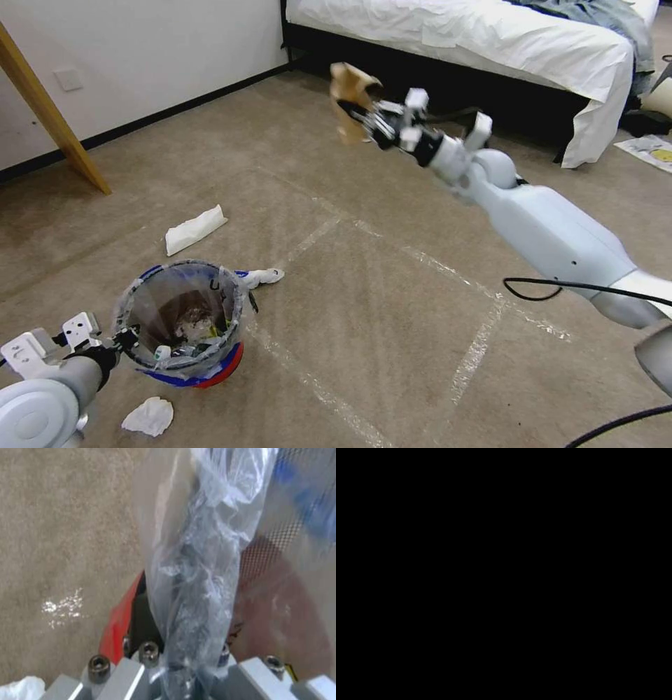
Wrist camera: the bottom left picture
Question: Determine the distance from the spot at pixel [37, 617] to the spot at pixel [76, 628]. Report lengths in cm.
Answer: 6.5

Question: Between the spot at pixel [44, 626] and the spot at pixel [37, 573], how far is it in cm?
Answer: 7.2

Question: Camera distance of the spot at pixel [37, 573] in cm?
Answer: 41.2

Question: Say the depth of the spot at pixel [76, 628]. Report lengths in cm.
Answer: 41.2

Question: Work out how far the spot at pixel [101, 576] is from the camera's viewpoint. Report lengths in cm.
Answer: 45.6

Question: Tell me how far into the scene the spot at pixel [8, 691] sits, measured from the camera. Report lengths in cm.
Answer: 32.0

